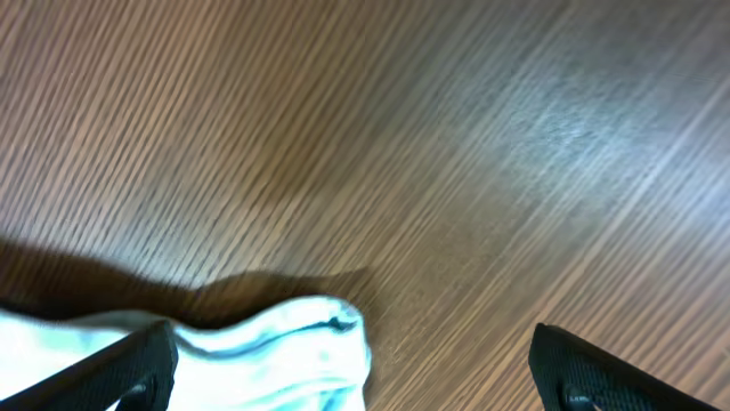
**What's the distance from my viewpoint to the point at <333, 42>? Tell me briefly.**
Looks like 0.125 metres.

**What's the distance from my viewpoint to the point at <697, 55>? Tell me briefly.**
Looks like 0.149 metres.

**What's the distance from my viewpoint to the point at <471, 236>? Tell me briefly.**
Looks like 0.154 metres.

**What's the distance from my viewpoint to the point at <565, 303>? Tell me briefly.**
Looks like 0.172 metres.

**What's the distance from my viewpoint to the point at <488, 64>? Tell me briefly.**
Looks like 0.136 metres.

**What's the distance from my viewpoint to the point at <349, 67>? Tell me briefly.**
Looks like 0.128 metres.

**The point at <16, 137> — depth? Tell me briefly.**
0.117 metres.

